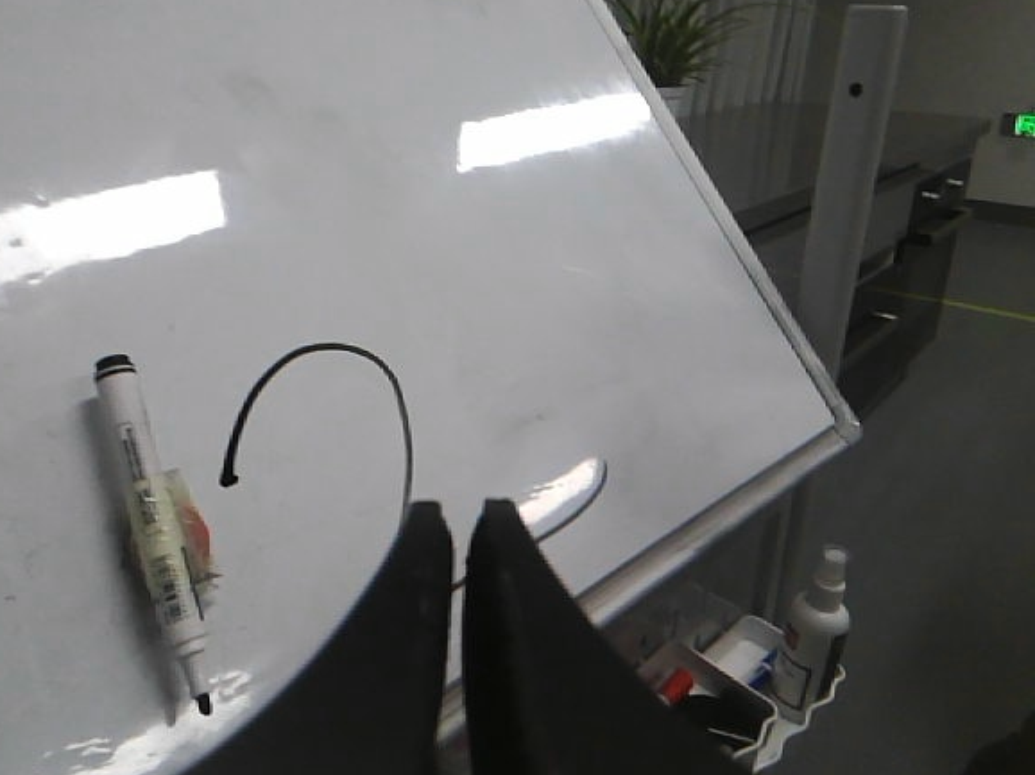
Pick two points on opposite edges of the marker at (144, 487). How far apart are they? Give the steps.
Physical size ≈ 13.7 cm
Endpoints: (109, 357), (206, 713)
Size in pixels = sqrt((206 - 109)^2 + (713 - 357)^2) = 369 px
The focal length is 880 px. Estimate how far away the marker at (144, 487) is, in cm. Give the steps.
Depth = focal length * physical size / size in pixels = 880 * 13.7 / 369 = 32.7 cm
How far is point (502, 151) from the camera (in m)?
0.573
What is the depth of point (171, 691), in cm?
32.7
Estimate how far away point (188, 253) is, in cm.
41.1
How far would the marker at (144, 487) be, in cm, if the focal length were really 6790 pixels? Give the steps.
Depth = focal length * physical size / size in pixels = 6790 * 13.7 / 369 = 252.1 cm
